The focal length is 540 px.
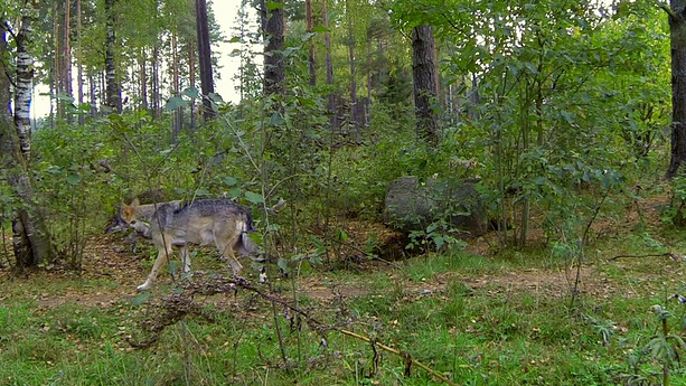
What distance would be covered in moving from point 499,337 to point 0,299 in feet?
20.2

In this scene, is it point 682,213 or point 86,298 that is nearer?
point 86,298

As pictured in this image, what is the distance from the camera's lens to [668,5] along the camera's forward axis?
30.9ft

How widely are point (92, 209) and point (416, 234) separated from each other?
5.06 m

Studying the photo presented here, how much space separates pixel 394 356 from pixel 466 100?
4265mm

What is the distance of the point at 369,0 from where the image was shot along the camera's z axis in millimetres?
17545

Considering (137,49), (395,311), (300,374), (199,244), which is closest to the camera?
(300,374)

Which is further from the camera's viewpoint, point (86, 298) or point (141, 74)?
point (141, 74)

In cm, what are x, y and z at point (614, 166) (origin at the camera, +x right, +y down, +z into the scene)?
(368, -36, 734)

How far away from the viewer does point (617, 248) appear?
7857 mm

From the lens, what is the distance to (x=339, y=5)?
1626cm

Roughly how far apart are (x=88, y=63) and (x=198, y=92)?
1112 inches

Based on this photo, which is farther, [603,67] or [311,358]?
[603,67]

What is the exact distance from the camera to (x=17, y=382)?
4.12 meters

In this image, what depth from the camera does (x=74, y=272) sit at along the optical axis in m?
8.41

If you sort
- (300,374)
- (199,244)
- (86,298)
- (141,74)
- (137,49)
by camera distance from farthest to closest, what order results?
(141,74) > (137,49) > (199,244) > (86,298) > (300,374)

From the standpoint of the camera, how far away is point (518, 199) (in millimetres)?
7404

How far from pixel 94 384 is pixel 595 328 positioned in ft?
12.8

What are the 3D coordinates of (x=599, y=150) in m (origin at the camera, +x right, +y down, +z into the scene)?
(3.21, -0.53, 6.79)

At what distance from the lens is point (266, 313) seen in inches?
218

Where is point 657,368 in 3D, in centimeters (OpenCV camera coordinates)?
(212, 118, 365)

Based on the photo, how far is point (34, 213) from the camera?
837 centimetres

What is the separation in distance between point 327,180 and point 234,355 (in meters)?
4.27
